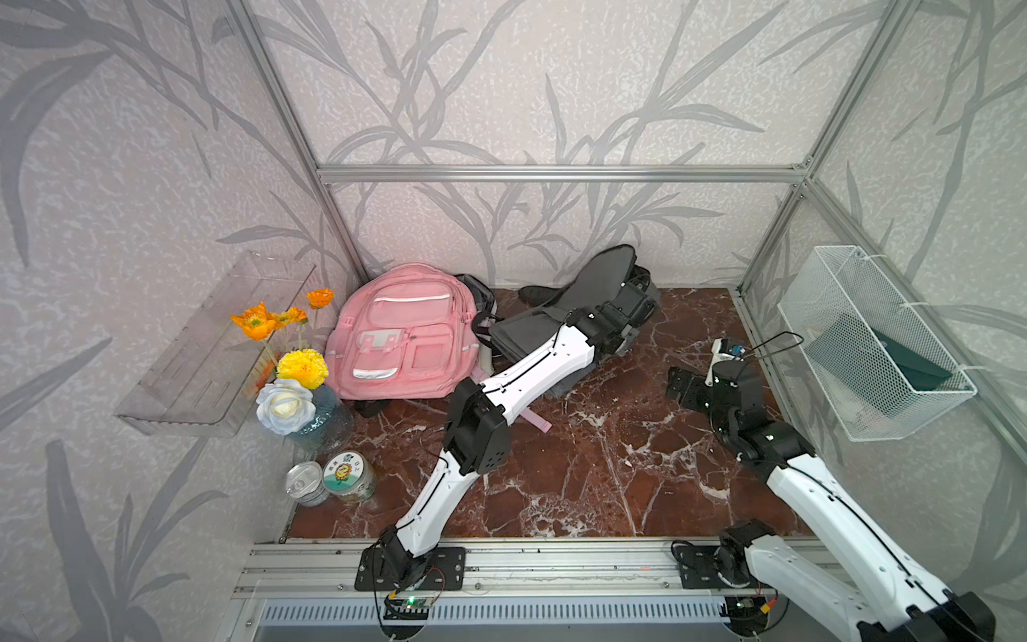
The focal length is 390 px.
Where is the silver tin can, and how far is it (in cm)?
(304, 480), 80.9 cm
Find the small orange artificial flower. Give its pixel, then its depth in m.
(321, 297), 0.751 m
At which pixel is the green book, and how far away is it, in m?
(916, 371), 0.641 m
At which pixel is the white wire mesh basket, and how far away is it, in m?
(890, 377), 0.620 m
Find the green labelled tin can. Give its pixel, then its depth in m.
(349, 474), 0.786 m
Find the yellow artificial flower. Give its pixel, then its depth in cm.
(307, 366), 68.3 cm
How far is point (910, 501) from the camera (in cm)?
72.6
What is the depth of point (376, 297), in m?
1.11
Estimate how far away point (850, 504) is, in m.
0.48
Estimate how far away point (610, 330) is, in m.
0.62
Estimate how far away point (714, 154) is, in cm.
95.4
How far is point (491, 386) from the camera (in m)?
0.56
